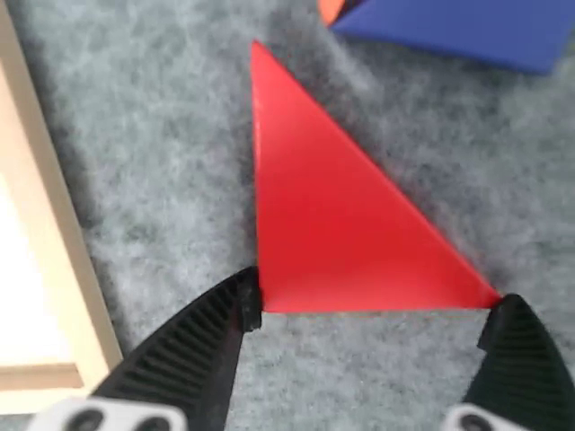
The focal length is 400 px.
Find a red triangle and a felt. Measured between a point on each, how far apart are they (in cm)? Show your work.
Red triangle: at (346, 244), depth ≈ 10.2 cm
Felt: at (142, 80), depth ≈ 9.8 cm
Gap across the image ≈ 6.4 cm
Depth gap = 10.2 − 9.8 = 0.4 cm
Straight-line distance = √(gap across the image² + depth gap²) = √(6.4² + 0.4²) = 6.4 cm
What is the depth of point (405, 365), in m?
0.131
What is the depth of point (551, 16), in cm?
8.2
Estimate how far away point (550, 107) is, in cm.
9.7
